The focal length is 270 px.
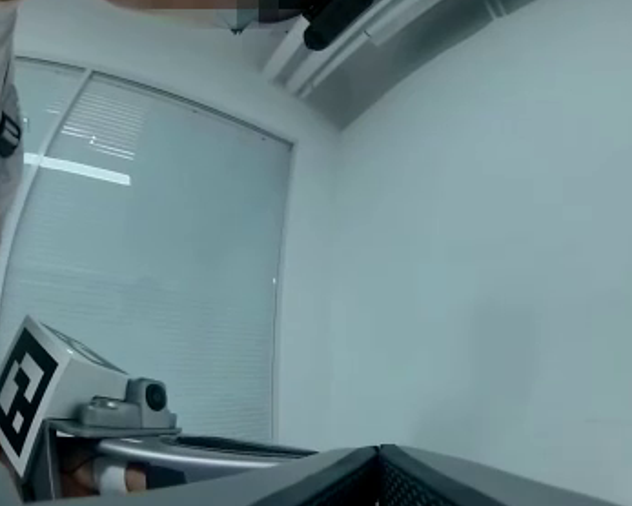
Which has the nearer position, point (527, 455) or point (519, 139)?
point (527, 455)

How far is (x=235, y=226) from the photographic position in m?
1.231

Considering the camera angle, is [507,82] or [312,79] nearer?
[507,82]

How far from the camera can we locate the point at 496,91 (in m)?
0.825

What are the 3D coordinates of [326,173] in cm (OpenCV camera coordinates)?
(5.3, -44.6, 157.8)

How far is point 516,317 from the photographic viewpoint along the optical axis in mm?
592

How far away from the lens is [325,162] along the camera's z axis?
1.587 meters

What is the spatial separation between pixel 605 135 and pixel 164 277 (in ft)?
4.876

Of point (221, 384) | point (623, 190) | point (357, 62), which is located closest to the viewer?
point (623, 190)

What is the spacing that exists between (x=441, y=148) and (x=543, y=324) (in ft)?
2.473

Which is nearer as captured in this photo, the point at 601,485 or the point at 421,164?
the point at 601,485

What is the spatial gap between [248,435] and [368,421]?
0.511 meters

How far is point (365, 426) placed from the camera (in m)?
0.950

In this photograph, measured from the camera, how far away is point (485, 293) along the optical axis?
2.265 ft

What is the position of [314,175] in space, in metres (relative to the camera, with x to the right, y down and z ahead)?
(-0.017, -0.417, 1.522)

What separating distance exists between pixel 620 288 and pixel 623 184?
0.273 metres

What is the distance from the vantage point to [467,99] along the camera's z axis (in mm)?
936

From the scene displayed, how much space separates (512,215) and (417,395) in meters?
0.661

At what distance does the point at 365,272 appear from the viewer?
3.875 ft

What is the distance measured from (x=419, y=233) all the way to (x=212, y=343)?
0.901 meters

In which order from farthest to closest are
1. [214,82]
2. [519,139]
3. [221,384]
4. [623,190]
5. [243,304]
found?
[214,82]
[243,304]
[221,384]
[519,139]
[623,190]

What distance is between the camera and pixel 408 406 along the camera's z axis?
800mm

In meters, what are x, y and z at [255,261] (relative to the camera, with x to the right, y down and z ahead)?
(-0.263, 0.032, 1.238)
